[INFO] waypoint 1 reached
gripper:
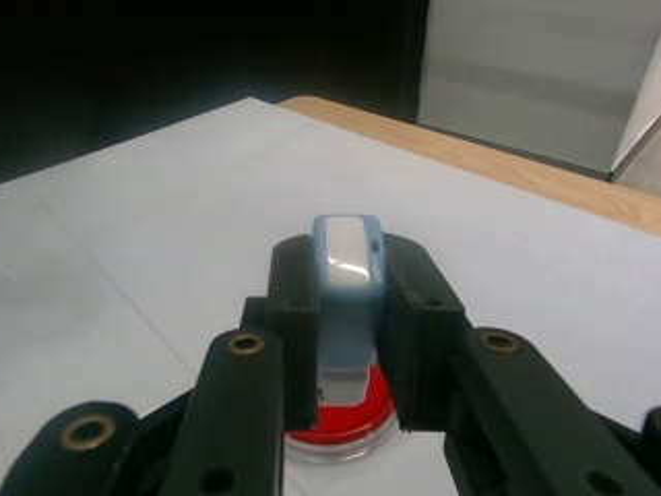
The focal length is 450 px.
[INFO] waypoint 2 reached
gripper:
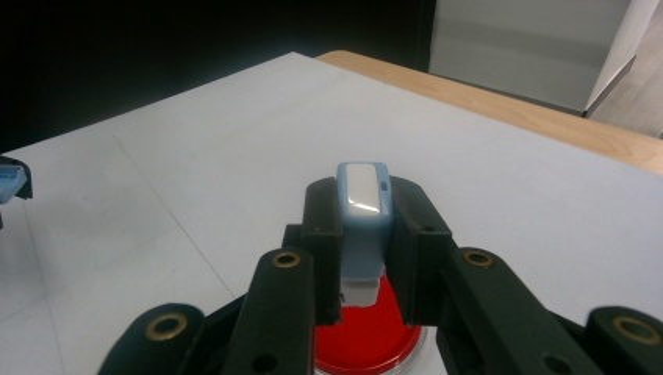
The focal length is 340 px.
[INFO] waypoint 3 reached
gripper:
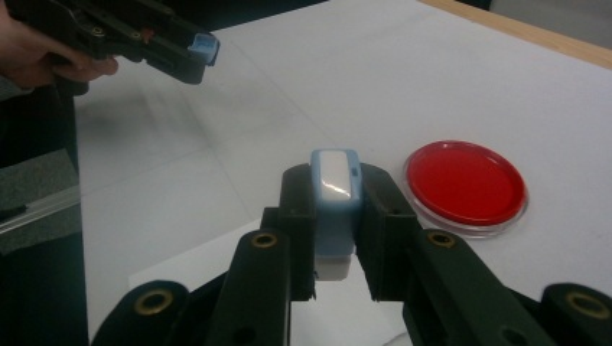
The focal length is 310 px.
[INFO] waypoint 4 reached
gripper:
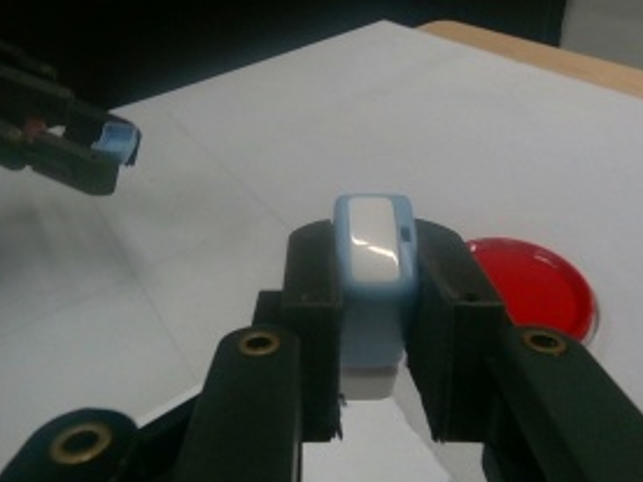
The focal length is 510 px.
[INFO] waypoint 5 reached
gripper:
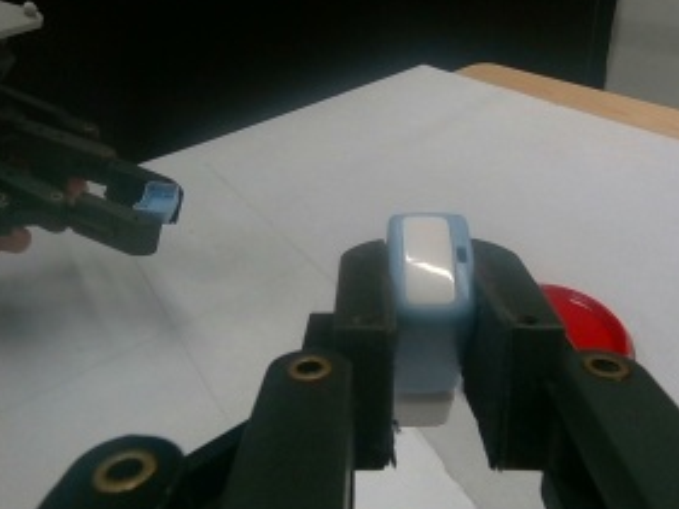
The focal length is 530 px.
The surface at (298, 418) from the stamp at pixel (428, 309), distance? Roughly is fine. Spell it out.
three centimetres
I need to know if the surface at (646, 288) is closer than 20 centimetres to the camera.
no
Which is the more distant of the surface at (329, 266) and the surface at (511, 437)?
the surface at (329, 266)
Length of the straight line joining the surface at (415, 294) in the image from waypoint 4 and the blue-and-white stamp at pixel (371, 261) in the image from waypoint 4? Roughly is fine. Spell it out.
one centimetre
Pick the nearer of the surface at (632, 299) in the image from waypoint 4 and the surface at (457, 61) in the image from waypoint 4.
the surface at (632, 299) in the image from waypoint 4
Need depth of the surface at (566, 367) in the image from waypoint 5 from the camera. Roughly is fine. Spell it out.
seven centimetres
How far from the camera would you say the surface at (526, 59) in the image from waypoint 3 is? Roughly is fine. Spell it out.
thirty-four centimetres
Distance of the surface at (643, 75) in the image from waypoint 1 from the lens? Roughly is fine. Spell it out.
one hundred thirty-four centimetres
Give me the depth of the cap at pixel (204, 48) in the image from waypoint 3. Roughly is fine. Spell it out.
twenty-three centimetres
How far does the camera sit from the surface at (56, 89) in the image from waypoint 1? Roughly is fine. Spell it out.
forty-nine centimetres
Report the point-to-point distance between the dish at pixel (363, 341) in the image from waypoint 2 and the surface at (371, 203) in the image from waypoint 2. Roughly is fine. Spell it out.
eleven centimetres
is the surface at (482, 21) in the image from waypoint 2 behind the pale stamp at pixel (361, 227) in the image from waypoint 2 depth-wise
yes
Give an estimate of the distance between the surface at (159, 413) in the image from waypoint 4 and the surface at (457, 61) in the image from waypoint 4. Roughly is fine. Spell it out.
forty-two centimetres
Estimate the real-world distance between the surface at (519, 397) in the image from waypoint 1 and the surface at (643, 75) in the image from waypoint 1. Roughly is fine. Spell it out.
one hundred sixty-four centimetres
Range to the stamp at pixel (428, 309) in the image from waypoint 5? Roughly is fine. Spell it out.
nine centimetres
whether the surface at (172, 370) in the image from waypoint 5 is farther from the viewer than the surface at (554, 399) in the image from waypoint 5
yes
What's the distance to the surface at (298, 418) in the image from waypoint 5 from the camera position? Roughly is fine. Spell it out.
six centimetres
